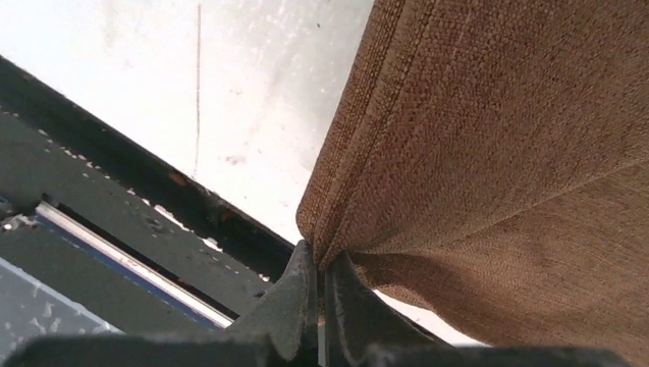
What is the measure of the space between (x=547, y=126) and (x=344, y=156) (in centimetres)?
6.6

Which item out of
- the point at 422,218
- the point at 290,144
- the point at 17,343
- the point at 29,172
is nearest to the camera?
the point at 422,218

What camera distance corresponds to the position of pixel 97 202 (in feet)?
0.734

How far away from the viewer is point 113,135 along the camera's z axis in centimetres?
20.7

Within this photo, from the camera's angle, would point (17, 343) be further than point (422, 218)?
Yes

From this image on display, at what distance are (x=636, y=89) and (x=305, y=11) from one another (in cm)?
10.4

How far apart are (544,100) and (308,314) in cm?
10.0

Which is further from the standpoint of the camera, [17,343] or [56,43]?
[17,343]

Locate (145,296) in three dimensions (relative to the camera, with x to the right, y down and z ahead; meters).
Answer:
(-0.105, 0.066, 0.254)

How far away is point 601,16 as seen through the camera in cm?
12.2

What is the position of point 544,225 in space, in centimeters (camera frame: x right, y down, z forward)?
(8.2, 1.6, 16.2)

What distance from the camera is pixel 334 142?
0.417 feet

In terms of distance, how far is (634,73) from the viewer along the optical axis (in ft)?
0.419

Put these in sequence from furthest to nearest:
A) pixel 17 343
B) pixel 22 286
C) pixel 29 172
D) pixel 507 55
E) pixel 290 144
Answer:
pixel 17 343
pixel 22 286
pixel 29 172
pixel 290 144
pixel 507 55

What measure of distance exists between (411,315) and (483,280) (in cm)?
4.3

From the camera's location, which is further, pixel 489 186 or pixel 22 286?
pixel 22 286

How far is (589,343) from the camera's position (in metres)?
0.183

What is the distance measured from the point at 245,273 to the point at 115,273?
8.5 cm

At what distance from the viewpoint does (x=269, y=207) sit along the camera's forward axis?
19.6cm

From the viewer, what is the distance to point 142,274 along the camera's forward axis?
0.246 meters

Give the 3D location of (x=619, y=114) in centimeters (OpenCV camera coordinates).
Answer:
(9.0, -2.1, 13.4)

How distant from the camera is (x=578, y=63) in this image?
0.129 meters

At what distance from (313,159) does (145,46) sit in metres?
0.078
